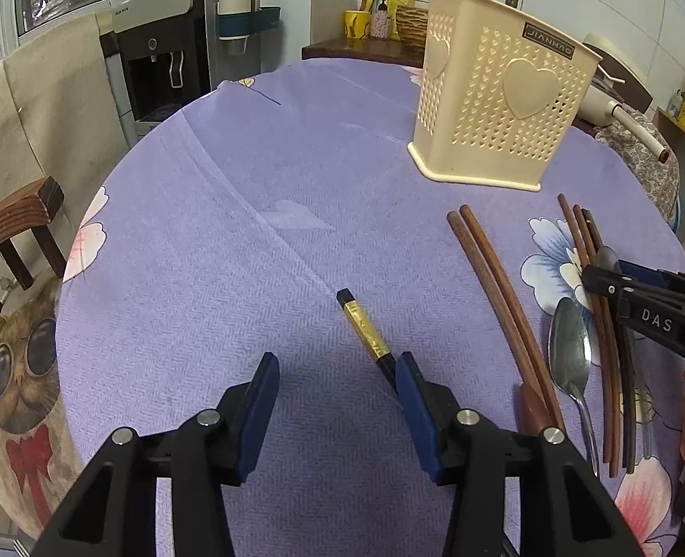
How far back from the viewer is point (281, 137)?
0.255 meters

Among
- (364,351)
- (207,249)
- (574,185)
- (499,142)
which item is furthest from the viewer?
(574,185)

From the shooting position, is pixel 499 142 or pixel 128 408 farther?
pixel 499 142

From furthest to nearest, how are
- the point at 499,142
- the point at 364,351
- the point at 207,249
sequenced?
the point at 499,142
the point at 207,249
the point at 364,351

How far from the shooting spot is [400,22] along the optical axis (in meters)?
0.588

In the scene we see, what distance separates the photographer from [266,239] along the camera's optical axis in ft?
0.577

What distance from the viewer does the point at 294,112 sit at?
0.964ft

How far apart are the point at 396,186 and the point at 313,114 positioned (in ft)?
0.487

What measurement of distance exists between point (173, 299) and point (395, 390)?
12.3cm

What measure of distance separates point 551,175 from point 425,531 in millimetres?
346

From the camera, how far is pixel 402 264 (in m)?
0.172

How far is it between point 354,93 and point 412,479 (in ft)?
1.304

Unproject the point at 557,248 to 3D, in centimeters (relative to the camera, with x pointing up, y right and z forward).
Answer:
(2.4, 16.8, 19.4)

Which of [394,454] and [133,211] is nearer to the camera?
[394,454]

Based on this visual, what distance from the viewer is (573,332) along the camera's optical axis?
0.132 meters

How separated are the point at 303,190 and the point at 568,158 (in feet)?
1.200

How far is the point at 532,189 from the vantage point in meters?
0.239

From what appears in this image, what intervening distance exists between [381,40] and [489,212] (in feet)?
2.911

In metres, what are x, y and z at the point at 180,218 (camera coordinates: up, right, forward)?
(0.041, -0.110, 0.184)

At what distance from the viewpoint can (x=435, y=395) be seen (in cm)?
8.6

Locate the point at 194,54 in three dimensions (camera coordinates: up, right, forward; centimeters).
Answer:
(51.0, -33.3, 49.2)

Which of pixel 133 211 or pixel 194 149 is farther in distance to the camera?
pixel 194 149

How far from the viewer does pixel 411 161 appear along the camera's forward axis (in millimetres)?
244
